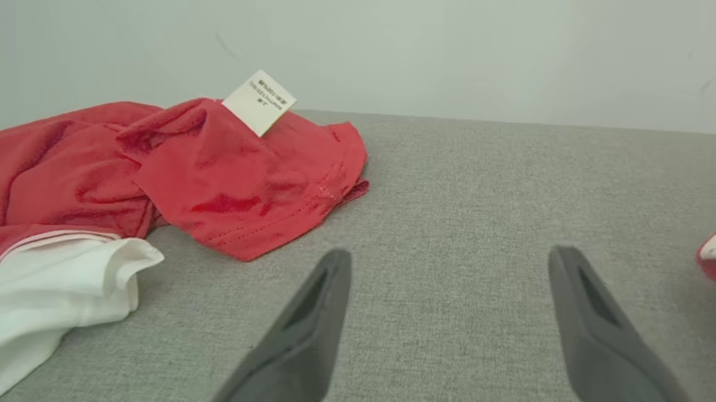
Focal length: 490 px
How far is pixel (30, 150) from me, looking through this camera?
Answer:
320 mm
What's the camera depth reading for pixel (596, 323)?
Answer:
79 mm
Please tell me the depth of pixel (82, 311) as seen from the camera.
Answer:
242 mm
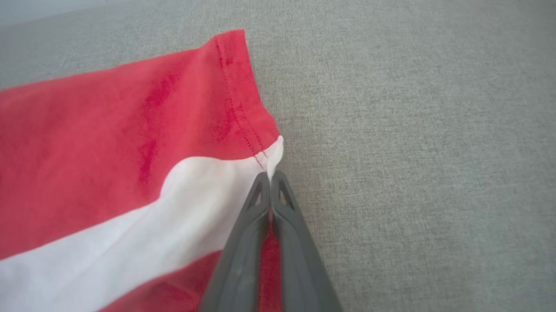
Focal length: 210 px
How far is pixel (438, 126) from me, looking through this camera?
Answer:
129 mm
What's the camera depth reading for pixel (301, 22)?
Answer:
172 mm
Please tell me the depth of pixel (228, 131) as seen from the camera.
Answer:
137 mm
